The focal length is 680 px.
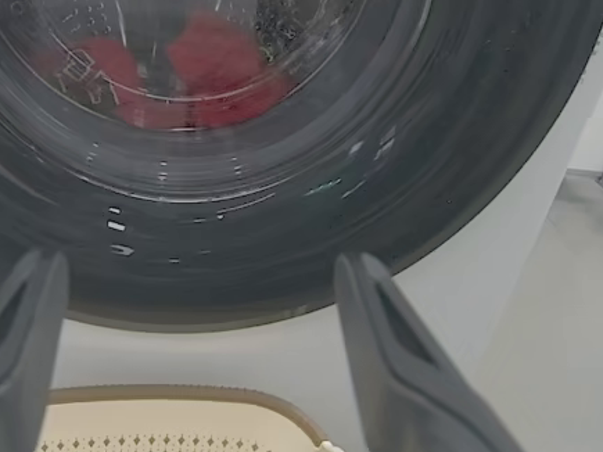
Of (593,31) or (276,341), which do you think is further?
(276,341)

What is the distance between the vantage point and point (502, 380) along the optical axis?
2.827 ft

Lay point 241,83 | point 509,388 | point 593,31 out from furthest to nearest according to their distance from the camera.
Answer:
point 509,388 → point 241,83 → point 593,31

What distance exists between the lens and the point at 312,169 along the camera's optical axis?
0.448m

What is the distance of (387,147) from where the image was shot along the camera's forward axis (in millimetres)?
435

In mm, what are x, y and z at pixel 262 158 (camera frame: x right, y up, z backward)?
(-27, 45, -462)

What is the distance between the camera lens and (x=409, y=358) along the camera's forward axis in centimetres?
8.3

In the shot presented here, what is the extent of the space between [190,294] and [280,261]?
0.064 m

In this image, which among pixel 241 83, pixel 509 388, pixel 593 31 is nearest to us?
pixel 593 31

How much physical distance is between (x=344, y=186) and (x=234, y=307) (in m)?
0.110

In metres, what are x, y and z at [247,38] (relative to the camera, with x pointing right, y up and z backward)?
(-0.040, 0.137, -0.493)

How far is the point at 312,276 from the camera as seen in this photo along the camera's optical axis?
0.456m

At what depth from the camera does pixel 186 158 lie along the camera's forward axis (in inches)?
18.08

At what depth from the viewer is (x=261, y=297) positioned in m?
0.457

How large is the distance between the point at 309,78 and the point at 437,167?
117 mm

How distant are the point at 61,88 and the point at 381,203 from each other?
23.9cm

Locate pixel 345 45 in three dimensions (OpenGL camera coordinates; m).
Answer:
(0.030, 0.122, -0.465)

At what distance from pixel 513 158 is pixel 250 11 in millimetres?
205

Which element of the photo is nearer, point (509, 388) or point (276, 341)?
point (276, 341)

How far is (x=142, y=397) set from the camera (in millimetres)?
518

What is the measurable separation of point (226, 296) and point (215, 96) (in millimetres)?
157

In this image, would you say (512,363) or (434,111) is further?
(512,363)

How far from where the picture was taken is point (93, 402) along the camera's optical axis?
1.654 ft
